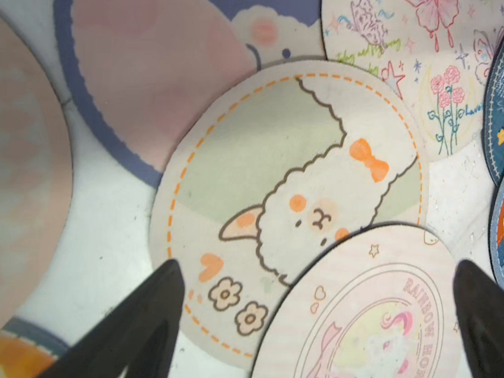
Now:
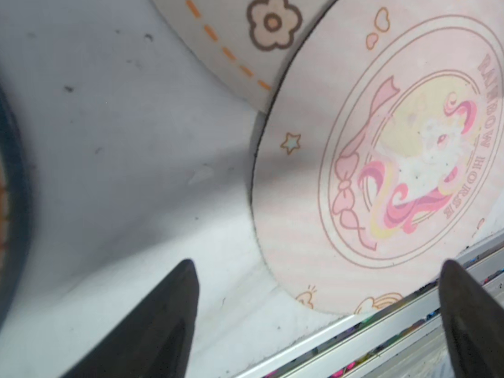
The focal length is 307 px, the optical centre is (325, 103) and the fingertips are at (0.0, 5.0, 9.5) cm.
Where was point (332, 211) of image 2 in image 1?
out of view
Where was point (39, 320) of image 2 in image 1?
out of view
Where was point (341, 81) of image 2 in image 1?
[297, 338]
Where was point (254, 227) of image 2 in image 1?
out of view
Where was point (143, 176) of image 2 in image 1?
out of view
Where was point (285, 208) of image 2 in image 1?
out of view
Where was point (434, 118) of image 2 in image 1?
[375, 334]
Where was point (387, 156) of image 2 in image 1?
[342, 371]
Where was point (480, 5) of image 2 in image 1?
[392, 253]
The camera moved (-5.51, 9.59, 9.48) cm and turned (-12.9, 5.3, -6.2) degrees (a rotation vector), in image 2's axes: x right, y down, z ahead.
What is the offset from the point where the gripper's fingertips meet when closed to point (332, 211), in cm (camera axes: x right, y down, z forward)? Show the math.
Same point in image 1: out of view, so can't triangulate
Depth ~ 14.0 cm
Right of the camera ~ 0.3 cm
Down from the camera ~ 4.6 cm
From the fingertips = (right, down, depth) - fingertips = (0.3, 4.6, 14.0) - (0.0, 5.0, 9.5) = (0.3, -0.4, 4.5) cm
Between the fingers? no
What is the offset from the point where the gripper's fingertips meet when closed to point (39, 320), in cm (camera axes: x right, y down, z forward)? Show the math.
Same point in image 1: out of view, so can't triangulate
Depth ~ 9.3 cm
Right of the camera ~ -8.7 cm
Down from the camera ~ 6.2 cm
From the fingertips = (right, down, depth) - fingertips = (-8.7, 6.2, 9.3) - (0.0, 5.0, 9.5) = (-8.7, 1.2, -0.2) cm
Between the fingers? no
